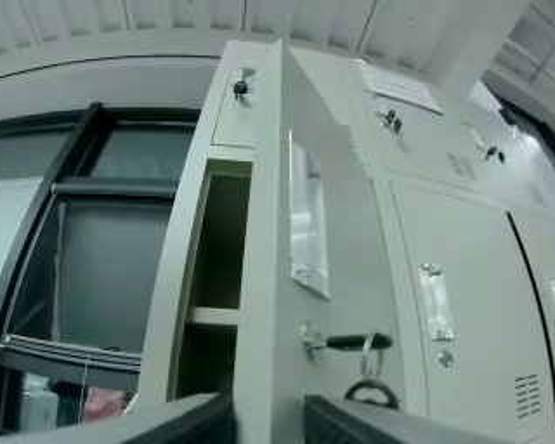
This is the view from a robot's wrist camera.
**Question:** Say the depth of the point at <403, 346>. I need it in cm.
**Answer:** 27.6 centimetres

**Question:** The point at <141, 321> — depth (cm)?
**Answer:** 102.9 centimetres

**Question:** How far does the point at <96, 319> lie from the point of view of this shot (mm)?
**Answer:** 1011 millimetres

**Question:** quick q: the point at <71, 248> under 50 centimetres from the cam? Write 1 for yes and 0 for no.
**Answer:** 0

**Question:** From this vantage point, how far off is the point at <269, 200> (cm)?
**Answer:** 13.4 centimetres

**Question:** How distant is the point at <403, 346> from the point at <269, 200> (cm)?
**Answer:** 26.3 centimetres

